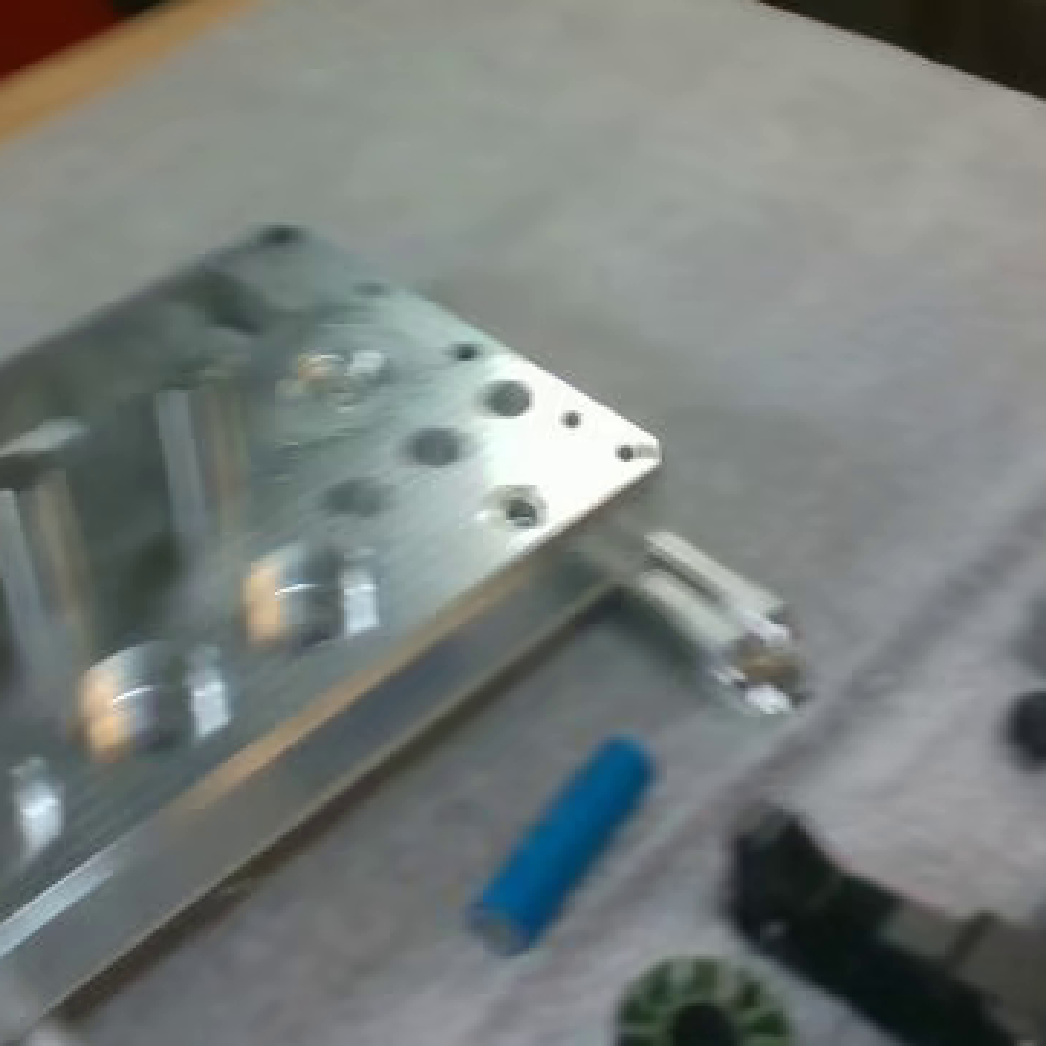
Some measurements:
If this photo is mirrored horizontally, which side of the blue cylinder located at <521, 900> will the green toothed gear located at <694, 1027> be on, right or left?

left

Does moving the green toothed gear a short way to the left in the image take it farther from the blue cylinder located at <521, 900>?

no

